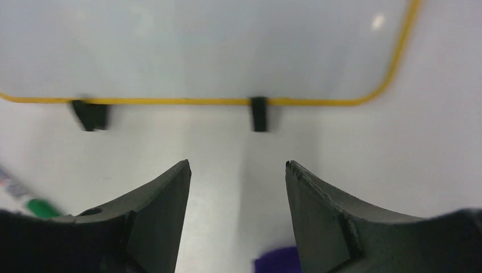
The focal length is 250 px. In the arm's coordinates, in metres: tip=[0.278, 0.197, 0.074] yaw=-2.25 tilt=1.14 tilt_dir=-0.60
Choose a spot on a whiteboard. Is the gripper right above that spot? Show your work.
Whiteboard: pixel (128, 49)
Where the gripper would land: (251, 175)
Gap right in the picture ≈ -0.084 m
Gap up in the picture ≈ 0.089 m
Picture right, in the arm's axes = (cos(yaw), sin(yaw)) = (cos(-2.25), sin(-2.25)) = (-0.628, -0.778)
Picture up, in the arm's axes = (-sin(yaw), cos(yaw)) = (0.778, -0.628)
Move = gap right × picture right + gap up × picture up = -0.084 × (-0.628, -0.778) + 0.089 × (0.778, -0.628) = (0.122, 0.009) m
New position = tip + move = (0.278, 0.197) + (0.122, 0.009) = (0.400, 0.206) m
Distance to move = √(0.122² + 0.009²) = 0.122 m
Lined up (within 0.02 m)? 0.122 ≥ 0.02, so no
